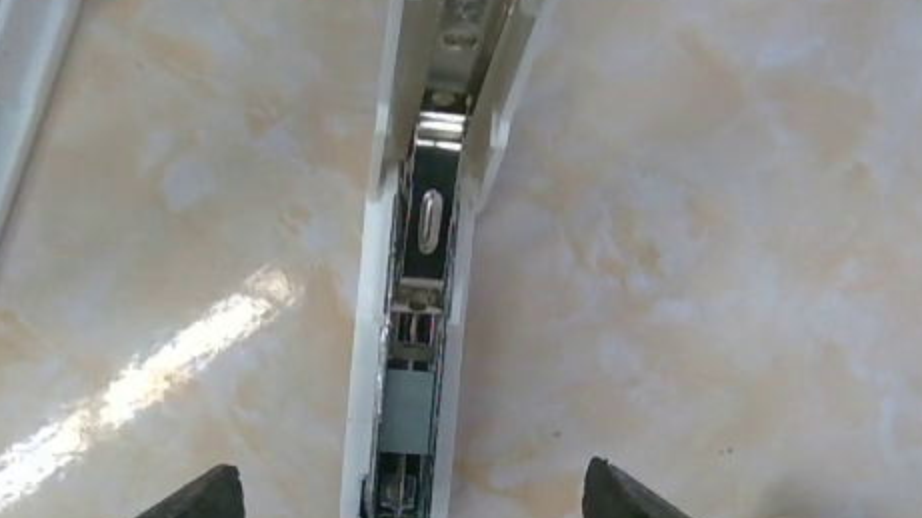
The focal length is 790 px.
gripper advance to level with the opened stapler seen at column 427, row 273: 5.8 centimeters
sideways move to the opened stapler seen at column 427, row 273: 0.2 centimeters right
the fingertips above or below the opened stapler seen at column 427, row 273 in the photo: below
